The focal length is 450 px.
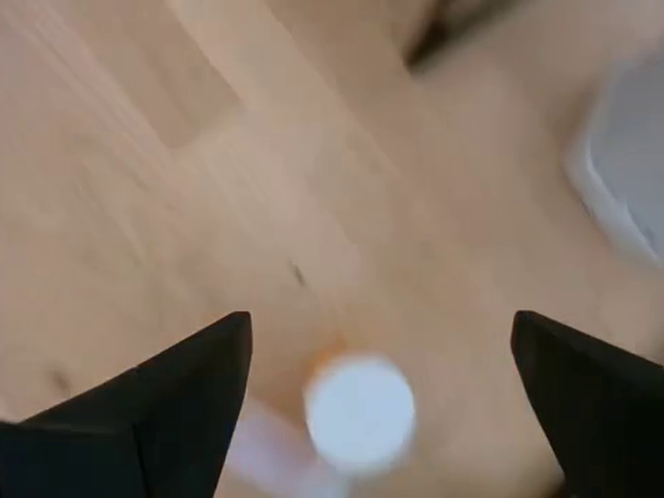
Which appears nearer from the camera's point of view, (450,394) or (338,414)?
(338,414)

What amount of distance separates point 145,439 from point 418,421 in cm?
20.8

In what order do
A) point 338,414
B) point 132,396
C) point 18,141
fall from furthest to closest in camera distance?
point 18,141 → point 338,414 → point 132,396

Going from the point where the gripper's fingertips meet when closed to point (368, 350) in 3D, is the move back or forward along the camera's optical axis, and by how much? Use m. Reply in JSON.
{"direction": "forward", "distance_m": 0.133}

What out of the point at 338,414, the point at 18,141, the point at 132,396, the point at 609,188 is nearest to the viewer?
the point at 132,396

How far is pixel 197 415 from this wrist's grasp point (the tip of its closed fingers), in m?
0.05

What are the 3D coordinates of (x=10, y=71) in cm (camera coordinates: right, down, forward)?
(-16.1, -8.9, 22.5)

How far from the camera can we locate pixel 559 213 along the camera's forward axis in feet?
0.86

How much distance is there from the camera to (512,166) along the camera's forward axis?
0.26 metres

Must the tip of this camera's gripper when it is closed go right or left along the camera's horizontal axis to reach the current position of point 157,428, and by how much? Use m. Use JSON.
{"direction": "left", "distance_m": 0.037}

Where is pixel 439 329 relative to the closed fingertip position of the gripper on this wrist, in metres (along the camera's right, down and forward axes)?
(0.048, 0.026, 0.139)

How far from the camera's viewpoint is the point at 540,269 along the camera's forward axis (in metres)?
0.26

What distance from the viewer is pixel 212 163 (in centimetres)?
23.6

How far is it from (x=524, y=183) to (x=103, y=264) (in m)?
0.24

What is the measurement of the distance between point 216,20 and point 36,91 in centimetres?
9.8

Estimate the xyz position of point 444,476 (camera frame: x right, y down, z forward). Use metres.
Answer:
(0.062, 0.125, 0.243)

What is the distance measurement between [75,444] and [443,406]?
227 millimetres

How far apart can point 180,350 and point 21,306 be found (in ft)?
0.61

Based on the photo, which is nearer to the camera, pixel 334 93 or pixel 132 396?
pixel 132 396

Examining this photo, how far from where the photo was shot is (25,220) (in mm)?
221

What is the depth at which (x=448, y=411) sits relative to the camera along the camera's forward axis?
0.805ft

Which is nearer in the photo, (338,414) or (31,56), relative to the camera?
(338,414)

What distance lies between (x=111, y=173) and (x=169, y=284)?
0.06 m

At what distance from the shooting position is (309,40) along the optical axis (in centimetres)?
24.8

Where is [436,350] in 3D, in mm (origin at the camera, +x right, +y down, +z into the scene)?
(58, 56, 247)

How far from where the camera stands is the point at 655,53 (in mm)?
278

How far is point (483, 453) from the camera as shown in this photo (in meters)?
0.25
